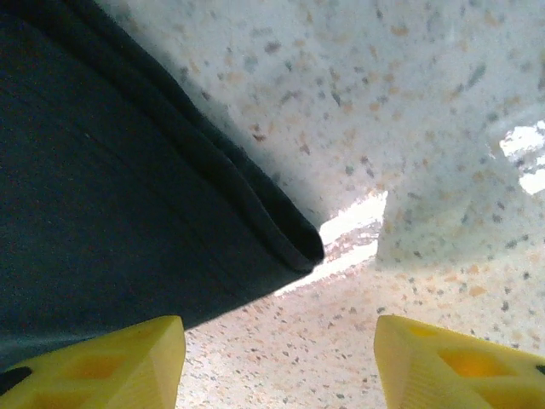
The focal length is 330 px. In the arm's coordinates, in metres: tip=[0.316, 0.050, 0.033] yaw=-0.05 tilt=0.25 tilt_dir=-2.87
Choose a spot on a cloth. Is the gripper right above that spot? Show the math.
Cloth: pixel (139, 217)
Going straight down, the gripper lands at: (292, 284)
Gap right in the image ≈ -0.048 m
Gap up in the image ≈ 0.022 m
Image right, in the arm's axes = (cos(yaw), sin(yaw)) = (cos(-0.05), sin(-0.05)) = (0.999, -0.050)
Image up, in the arm's axes = (-sin(yaw), cos(yaw)) = (0.050, 0.999)
Move = gap right × image right + gap up × image up = -0.048 × (0.999, -0.050) + 0.022 × (0.050, 0.999) = (-0.047, 0.024) m
Goal = tip + move = (0.316, 0.050) + (-0.047, 0.024) = (0.269, 0.074) m
Length of the move = √((-0.047)² + 0.024²) = 0.053 m
Lined up (within 0.02 m)? 0.053 ≥ 0.02, so no
